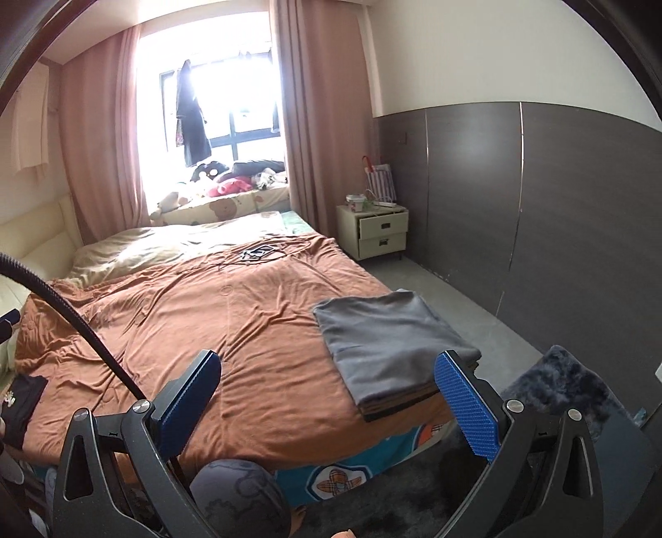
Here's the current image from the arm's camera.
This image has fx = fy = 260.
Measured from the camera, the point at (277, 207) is 2.0 m away.
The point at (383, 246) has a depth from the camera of 2.1 m.
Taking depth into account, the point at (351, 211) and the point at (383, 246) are 0.4 m apart.
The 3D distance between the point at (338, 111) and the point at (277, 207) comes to 1.0 m.
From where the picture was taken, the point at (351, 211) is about 2.0 m away.
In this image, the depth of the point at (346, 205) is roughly 2.2 m.
